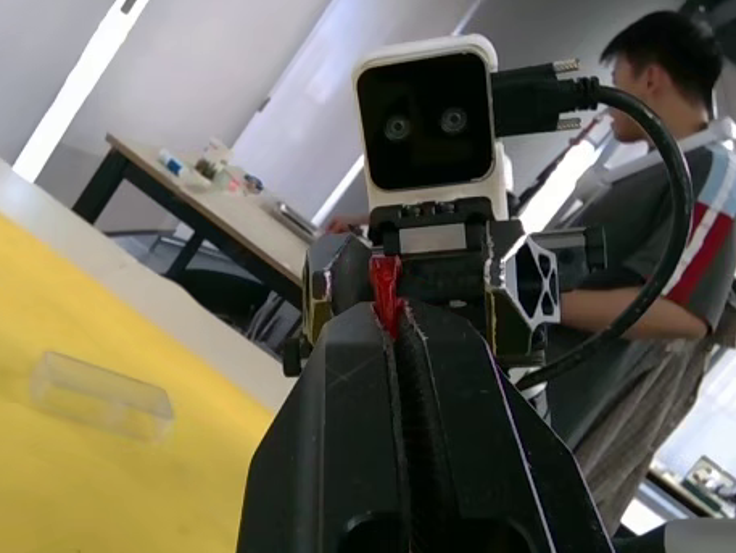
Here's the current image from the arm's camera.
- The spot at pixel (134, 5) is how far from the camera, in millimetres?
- The depth is 1390 millimetres.
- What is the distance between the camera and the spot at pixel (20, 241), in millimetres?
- The spot at pixel (20, 241) sits about 570 millimetres away.
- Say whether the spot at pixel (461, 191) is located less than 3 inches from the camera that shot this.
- no
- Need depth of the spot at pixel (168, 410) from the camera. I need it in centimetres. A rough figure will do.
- Maybe 42 centimetres.
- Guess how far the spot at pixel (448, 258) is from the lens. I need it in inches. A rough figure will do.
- Depth: 7 inches.
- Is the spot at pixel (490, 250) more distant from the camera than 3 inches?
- yes
